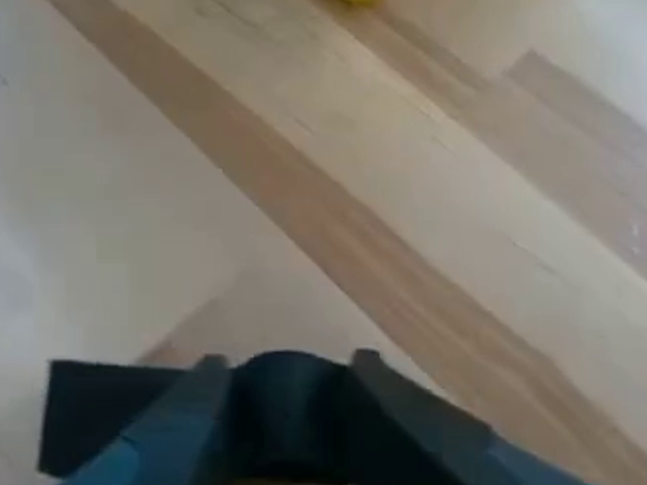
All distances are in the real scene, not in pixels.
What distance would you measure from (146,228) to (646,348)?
0.315 ft

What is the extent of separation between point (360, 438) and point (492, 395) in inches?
1.42

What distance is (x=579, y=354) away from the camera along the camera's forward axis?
12.3 centimetres

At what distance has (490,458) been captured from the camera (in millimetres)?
70

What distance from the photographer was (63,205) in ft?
0.402

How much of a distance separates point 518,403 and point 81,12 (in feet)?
0.401

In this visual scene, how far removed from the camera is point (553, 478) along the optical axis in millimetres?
67

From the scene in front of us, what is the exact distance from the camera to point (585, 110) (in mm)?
144

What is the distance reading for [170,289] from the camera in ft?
0.389

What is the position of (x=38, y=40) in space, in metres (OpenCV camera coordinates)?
(-0.064, -0.045, 0.137)

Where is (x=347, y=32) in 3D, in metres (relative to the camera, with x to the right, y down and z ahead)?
(0.004, -0.046, 0.146)

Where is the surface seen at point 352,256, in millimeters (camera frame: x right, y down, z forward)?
(5, 3, 125)

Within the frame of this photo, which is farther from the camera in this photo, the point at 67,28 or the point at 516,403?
the point at 67,28

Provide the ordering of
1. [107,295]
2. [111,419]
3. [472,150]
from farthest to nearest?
[472,150] → [107,295] → [111,419]

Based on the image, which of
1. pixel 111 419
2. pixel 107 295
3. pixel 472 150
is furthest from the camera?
pixel 472 150

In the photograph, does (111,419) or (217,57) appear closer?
(111,419)

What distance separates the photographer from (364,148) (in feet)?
0.443

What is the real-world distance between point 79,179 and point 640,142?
0.378 feet

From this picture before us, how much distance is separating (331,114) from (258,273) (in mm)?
39

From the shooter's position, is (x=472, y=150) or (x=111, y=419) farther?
(x=472, y=150)

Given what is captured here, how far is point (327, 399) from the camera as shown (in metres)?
0.098

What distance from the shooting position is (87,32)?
13.9 cm
